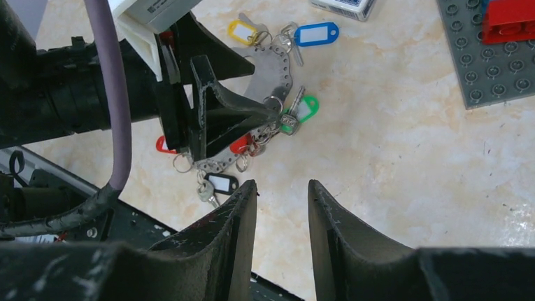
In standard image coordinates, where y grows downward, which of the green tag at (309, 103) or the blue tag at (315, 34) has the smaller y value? the blue tag
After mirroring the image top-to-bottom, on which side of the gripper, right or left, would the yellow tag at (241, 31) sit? left
